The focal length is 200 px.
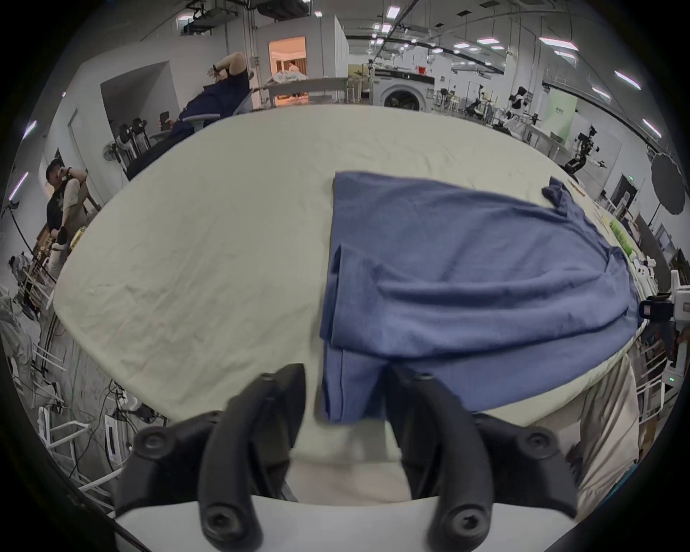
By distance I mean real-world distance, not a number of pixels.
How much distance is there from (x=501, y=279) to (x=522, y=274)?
0.137ft

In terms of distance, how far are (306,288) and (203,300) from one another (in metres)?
0.097

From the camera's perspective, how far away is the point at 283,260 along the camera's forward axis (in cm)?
18.0

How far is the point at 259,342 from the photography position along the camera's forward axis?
143 mm

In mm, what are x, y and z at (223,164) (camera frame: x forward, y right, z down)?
(324, -247, -227)

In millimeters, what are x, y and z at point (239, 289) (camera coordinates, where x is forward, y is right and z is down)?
(162, -92, 11)

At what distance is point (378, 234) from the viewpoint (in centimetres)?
20.5

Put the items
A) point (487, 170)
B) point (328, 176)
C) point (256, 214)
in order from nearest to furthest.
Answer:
point (256, 214) → point (328, 176) → point (487, 170)

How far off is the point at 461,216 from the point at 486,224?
0.125 feet

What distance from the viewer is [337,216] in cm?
21.2

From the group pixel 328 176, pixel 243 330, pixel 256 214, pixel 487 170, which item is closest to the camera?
pixel 243 330

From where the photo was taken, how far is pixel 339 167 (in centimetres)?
28.2

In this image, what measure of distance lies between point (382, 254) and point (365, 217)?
0.160ft

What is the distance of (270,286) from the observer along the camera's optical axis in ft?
0.540

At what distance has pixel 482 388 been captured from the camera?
13.5 centimetres

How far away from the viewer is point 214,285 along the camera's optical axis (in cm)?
16.2

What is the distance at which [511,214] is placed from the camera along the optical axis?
234mm

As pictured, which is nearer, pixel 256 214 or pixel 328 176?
pixel 256 214

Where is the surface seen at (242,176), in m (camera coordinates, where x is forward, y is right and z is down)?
(0.279, -0.168, -0.161)

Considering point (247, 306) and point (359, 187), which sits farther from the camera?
point (359, 187)

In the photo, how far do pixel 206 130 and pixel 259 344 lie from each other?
1.056 m

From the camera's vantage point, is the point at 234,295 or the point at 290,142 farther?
the point at 290,142

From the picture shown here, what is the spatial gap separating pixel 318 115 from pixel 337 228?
2.079ft
